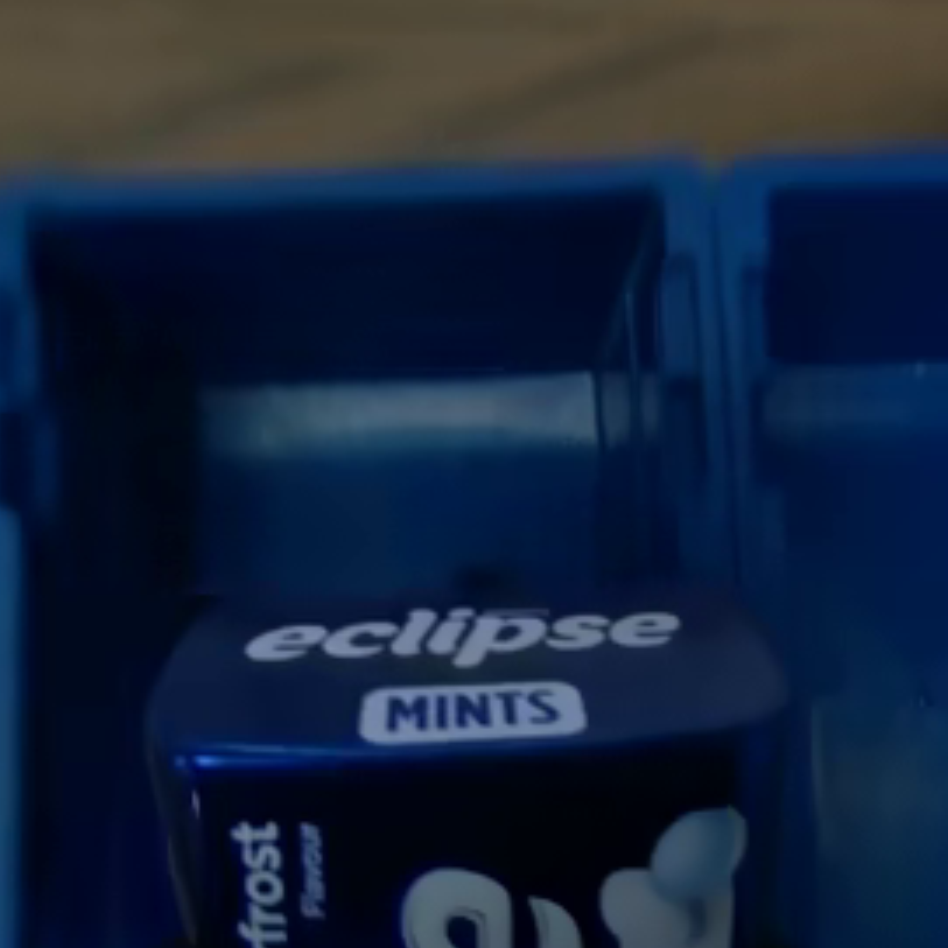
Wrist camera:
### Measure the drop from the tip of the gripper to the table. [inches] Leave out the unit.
5.0

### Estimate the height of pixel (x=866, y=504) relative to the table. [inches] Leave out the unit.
0.0

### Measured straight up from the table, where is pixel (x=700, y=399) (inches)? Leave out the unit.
3.2

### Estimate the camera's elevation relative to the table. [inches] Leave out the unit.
9.1

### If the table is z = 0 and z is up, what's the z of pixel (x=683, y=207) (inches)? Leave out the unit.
3.2

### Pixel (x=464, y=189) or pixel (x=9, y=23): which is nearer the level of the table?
pixel (x=9, y=23)

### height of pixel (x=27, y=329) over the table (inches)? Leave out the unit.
3.1

